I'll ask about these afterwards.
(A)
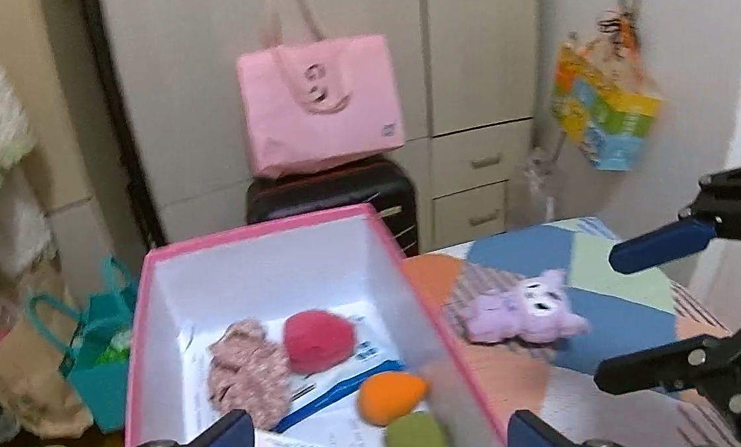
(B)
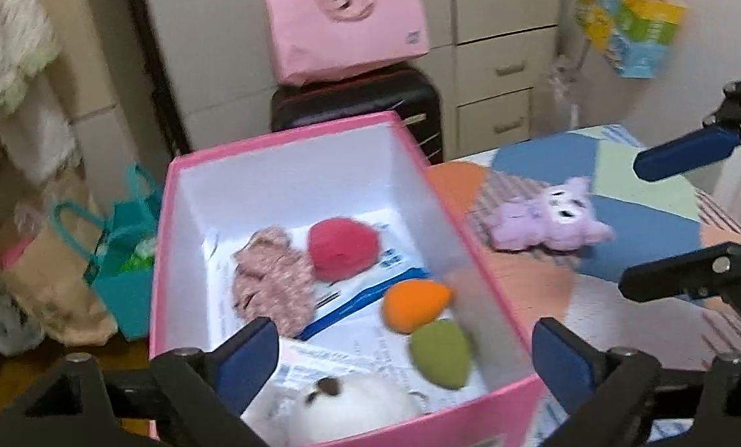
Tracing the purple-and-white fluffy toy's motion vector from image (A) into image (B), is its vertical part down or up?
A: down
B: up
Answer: B
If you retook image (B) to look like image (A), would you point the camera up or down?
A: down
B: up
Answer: B
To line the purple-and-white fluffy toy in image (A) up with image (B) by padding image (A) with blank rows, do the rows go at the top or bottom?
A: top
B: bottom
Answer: B
